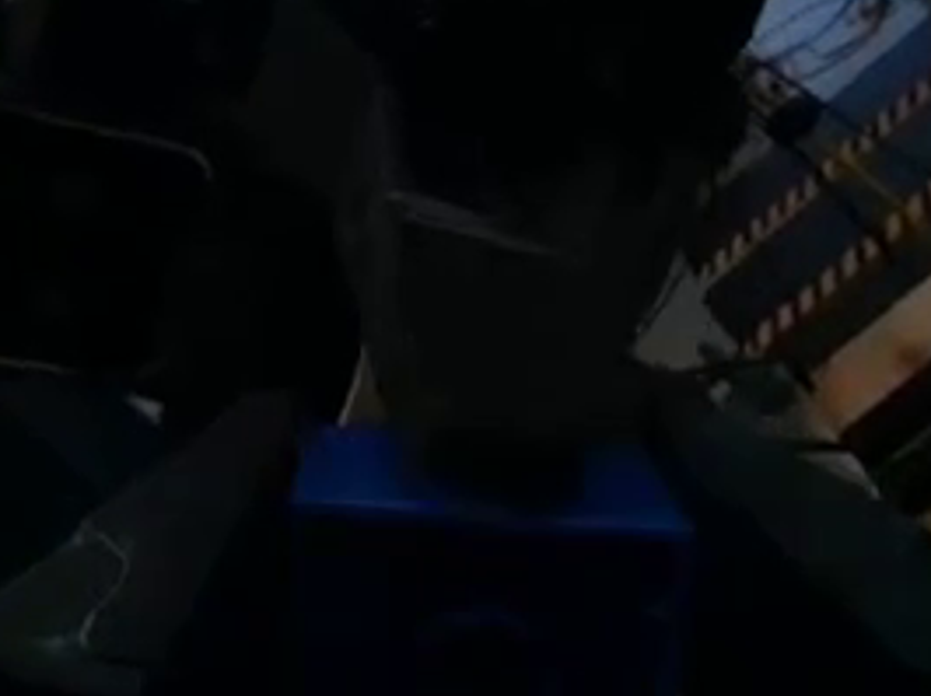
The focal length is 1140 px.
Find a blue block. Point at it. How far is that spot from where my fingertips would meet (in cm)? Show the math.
Where the fingertips would meet: pixel (479, 433), depth ≈ 10.9 cm
Blue block: pixel (481, 613), depth ≈ 8.0 cm
Forward = object depth - fingertip depth = 8.0 - 10.9 = -2.9 cm
Right of the fingertips ≈ -0.3 cm
Down from the fingertips ≈ 0.8 cm
Straight-line distance = √(forward² + right² + down²) = √((-2.9)² + (-0.3)² + 0.8²) = 3.0 cm
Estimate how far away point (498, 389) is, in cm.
9.2
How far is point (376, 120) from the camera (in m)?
0.14
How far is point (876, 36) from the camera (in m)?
3.48
